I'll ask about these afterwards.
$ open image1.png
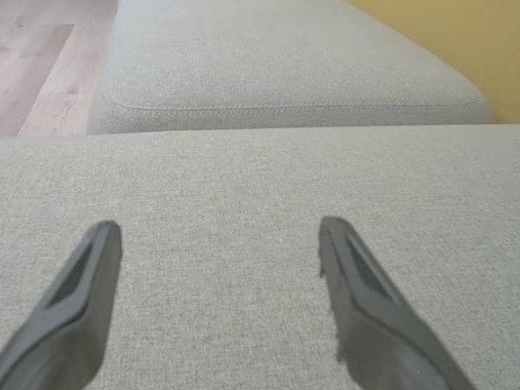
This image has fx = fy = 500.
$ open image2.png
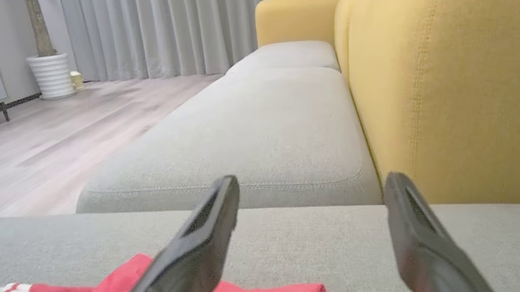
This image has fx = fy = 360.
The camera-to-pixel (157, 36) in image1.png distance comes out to 79.4 centimetres.
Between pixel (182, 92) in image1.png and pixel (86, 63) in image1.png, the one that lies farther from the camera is pixel (86, 63) in image1.png.
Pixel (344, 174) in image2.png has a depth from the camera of 62.7 centimetres.
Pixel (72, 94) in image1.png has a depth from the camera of 152.6 centimetres.
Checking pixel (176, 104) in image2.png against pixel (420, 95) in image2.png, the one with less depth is pixel (420, 95) in image2.png.
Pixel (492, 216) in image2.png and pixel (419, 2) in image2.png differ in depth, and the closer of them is pixel (492, 216) in image2.png.
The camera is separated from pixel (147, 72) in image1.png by 66.6 centimetres.
